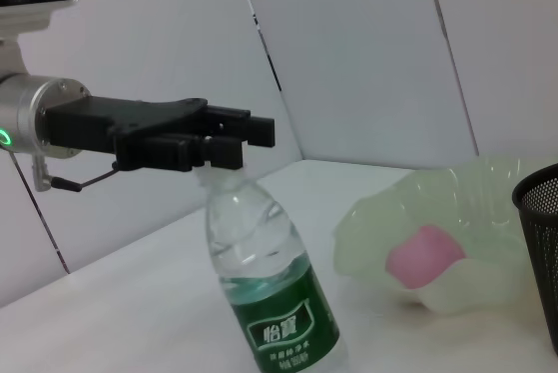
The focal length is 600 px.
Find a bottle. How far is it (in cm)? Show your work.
Pixel: (263, 266)
Edge pixels: (225, 295), (308, 261)
Size in pixels = √((308 - 225)² + (295 - 261)²) = 90 px
True size ≈ 5.6 cm
Distance = focal length × true size / size in pixels = 600 × 5.6 / 90 = 37.3 cm
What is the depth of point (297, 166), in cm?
100.6
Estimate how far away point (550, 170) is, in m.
0.39
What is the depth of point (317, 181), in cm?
88.9
